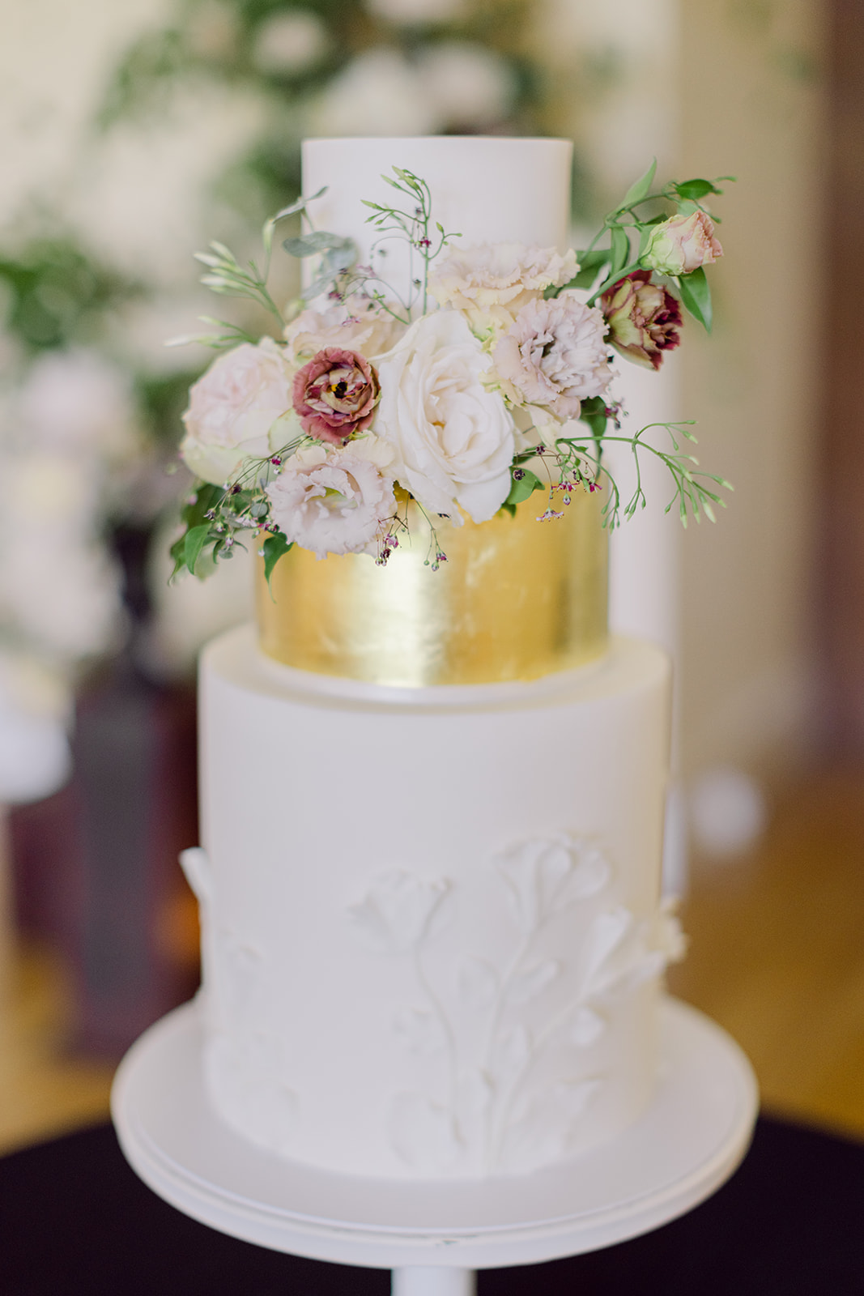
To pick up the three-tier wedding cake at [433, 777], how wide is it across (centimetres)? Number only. 19.9
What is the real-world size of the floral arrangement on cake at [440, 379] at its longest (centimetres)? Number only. 22.6
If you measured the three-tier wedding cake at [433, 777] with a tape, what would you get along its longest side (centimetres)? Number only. 45.5
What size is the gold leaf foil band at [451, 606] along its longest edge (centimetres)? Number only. 15.4
